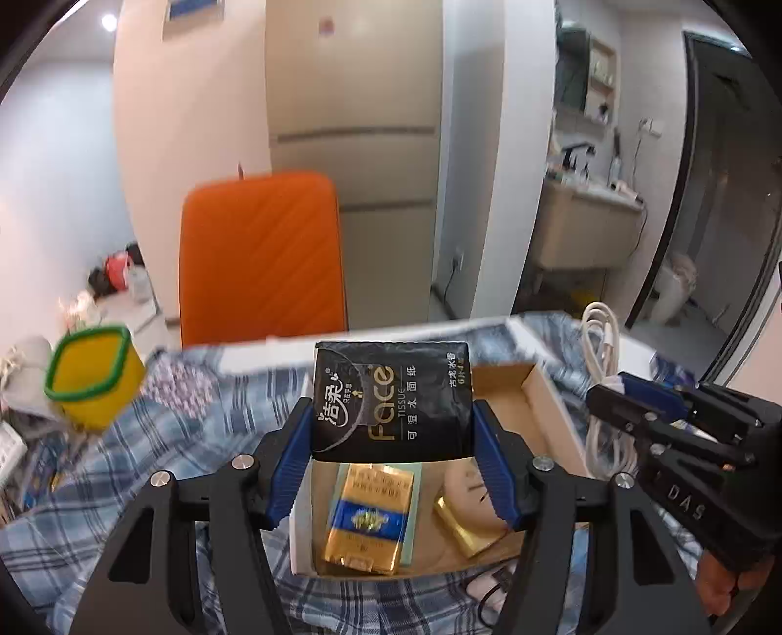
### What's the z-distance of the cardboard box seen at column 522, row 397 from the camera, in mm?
303

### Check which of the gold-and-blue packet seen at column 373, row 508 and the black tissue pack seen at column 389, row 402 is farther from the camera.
gold-and-blue packet

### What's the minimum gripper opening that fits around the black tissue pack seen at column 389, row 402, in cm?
6.1

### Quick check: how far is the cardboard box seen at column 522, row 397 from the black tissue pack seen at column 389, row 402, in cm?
24.9

